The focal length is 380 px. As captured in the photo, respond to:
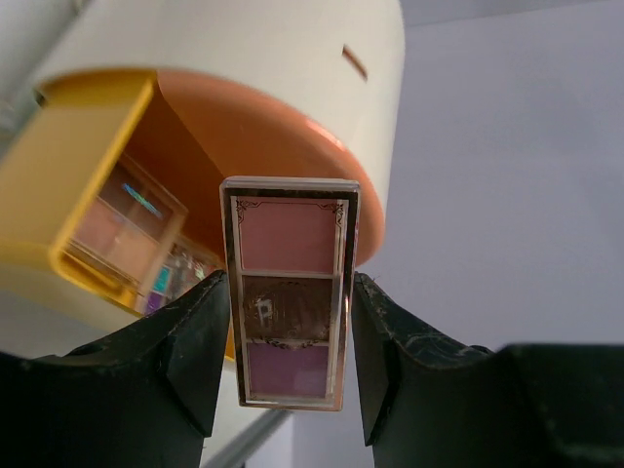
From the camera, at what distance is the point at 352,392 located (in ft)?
2.396

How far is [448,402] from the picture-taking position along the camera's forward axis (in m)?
0.050

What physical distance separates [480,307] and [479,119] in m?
0.320

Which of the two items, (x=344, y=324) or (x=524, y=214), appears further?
(x=524, y=214)

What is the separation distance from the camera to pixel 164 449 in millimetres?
79

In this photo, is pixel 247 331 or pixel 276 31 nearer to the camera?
pixel 247 331

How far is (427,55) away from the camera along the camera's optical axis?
67.5 cm

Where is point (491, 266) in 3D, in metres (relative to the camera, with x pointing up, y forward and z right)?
(-0.049, 0.641, 0.315)

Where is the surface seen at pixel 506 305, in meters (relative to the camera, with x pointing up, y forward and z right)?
(-0.113, 0.632, 0.336)

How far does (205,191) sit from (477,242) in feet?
1.768

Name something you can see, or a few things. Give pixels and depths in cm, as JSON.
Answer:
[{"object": "slim eyeshadow palette", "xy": [290, 302], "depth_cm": 14.3}]

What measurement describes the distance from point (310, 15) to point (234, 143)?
76 millimetres

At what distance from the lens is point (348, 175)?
195 millimetres

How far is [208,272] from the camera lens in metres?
0.314

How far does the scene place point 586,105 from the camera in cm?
59.2

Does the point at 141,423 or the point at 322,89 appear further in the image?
the point at 322,89

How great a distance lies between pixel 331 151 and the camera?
182 mm

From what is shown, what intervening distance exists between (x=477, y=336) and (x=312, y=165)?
1.903 ft
